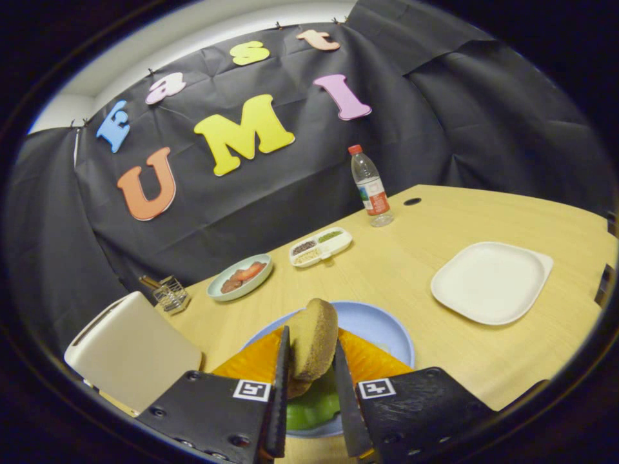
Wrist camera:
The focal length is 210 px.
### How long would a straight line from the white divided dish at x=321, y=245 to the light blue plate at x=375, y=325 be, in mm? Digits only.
345

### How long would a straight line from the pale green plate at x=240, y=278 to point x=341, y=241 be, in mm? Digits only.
288

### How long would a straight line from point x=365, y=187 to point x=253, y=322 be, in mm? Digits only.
414

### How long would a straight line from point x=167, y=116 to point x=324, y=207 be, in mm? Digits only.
911

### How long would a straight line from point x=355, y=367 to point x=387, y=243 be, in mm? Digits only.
370

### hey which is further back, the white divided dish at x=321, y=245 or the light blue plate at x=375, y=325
white divided dish

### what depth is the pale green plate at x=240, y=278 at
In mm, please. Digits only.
526

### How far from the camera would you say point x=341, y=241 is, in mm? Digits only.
505

